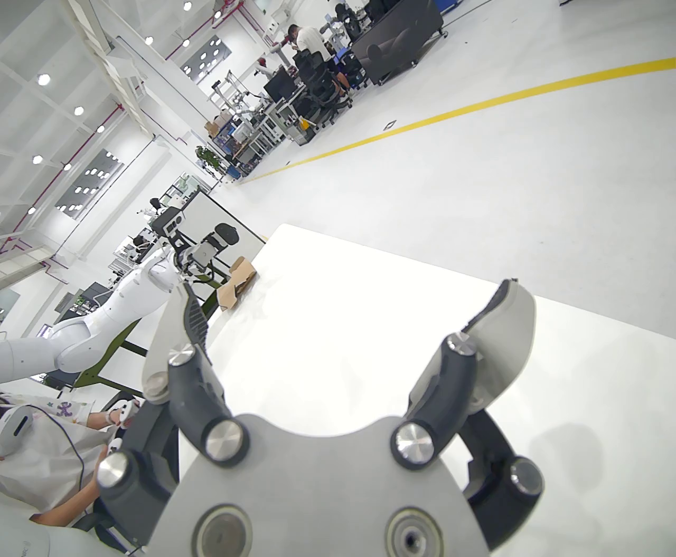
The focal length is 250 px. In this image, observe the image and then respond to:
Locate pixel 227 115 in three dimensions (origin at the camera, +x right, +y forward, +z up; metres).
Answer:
(-2.040, 4.664, 2.792)

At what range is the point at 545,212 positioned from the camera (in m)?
0.93

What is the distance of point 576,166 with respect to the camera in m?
0.95

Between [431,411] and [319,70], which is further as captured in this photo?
[319,70]

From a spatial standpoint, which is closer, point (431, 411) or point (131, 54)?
point (431, 411)

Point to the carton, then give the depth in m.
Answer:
(237, 284), 0.759 m

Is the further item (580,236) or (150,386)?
(580,236)

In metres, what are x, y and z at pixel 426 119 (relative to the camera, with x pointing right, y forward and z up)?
(0.734, 1.992, 1.153)

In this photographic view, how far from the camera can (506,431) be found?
0.20 m

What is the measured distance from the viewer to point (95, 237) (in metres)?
4.70

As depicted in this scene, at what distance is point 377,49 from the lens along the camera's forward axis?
2.72 metres

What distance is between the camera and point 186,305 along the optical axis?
0.09m

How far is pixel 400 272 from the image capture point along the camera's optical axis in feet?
1.29

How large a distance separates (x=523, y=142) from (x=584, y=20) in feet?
4.25

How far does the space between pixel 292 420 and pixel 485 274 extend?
894mm

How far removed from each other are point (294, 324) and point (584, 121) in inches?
59.65

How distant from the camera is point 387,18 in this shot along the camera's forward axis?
8.237ft

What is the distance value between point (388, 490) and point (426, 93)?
291.1cm
